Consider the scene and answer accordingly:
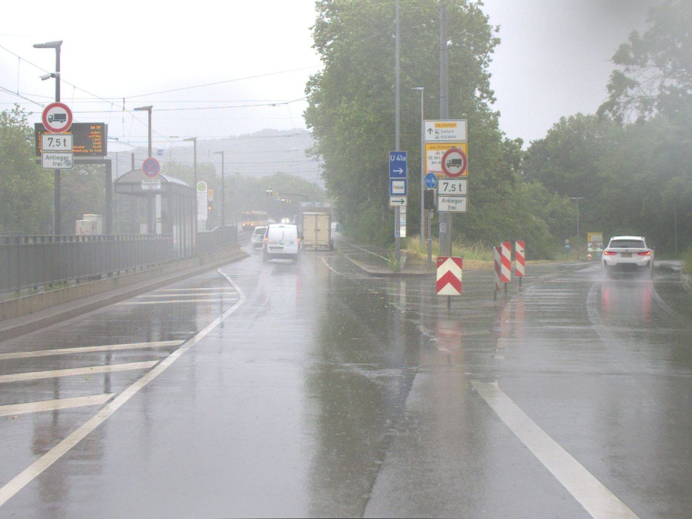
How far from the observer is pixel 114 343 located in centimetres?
2843

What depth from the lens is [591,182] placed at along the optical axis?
95.2ft

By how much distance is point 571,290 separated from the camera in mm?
29128

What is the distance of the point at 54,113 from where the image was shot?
2836 cm

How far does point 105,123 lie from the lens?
93.1 ft

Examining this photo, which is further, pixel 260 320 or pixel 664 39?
pixel 664 39

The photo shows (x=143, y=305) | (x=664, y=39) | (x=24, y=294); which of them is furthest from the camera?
(x=664, y=39)

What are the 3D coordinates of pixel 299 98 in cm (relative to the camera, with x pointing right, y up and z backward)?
(-92, 313, -2908)

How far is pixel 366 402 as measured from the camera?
29.3m

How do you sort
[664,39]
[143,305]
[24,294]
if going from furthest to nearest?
[664,39], [143,305], [24,294]

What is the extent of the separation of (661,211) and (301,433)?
8.24 m

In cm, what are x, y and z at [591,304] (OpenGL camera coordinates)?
(479, -87, -2903)

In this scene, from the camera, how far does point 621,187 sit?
29.0 m

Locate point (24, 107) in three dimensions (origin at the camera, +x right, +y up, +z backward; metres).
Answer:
(-6.13, 2.88, -28.17)

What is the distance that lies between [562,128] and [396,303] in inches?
185

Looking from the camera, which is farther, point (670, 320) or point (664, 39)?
point (664, 39)

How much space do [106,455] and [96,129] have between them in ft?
20.4

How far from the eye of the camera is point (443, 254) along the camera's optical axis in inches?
1157

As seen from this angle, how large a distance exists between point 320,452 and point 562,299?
561 centimetres

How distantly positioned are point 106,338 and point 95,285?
3.46ft

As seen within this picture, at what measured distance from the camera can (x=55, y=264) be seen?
2559 centimetres

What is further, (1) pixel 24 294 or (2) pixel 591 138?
(2) pixel 591 138

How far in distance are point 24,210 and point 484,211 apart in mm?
8946
